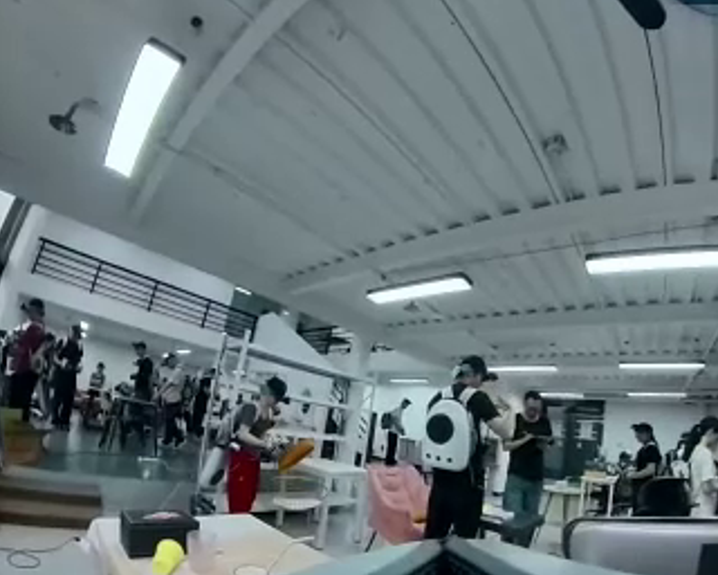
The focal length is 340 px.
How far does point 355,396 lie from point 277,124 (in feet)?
11.332

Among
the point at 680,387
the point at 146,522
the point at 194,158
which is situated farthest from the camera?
the point at 680,387

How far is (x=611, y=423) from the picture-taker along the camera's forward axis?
3.943m

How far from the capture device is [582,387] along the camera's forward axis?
422.3 centimetres

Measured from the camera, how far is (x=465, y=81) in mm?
1669

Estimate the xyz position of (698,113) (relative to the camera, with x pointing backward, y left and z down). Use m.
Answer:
(-1.216, -1.645, -1.055)

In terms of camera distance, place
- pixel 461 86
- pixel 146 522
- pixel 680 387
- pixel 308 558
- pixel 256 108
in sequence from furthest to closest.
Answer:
1. pixel 680 387
2. pixel 256 108
3. pixel 461 86
4. pixel 308 558
5. pixel 146 522

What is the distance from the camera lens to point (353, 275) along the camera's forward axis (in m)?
3.636

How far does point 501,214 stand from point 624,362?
3313 mm

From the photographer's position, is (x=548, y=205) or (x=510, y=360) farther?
(x=510, y=360)

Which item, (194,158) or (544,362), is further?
(544,362)

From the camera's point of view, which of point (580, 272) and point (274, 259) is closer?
point (580, 272)

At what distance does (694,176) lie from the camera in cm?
153.6

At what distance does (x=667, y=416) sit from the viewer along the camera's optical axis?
135.56 inches

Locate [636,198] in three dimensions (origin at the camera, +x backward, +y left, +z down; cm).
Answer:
(-181.7, -174.4, -69.3)

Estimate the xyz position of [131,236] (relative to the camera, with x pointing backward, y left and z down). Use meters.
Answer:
(-3.502, 2.396, -0.618)

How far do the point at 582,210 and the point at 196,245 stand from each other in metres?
3.840

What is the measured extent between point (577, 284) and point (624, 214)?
1447mm

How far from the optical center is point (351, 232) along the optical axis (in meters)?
3.302

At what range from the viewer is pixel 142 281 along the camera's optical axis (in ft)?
15.701

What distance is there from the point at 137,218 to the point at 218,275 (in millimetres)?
1128

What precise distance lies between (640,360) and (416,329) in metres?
3.326

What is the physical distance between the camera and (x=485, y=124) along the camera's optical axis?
6.149 feet
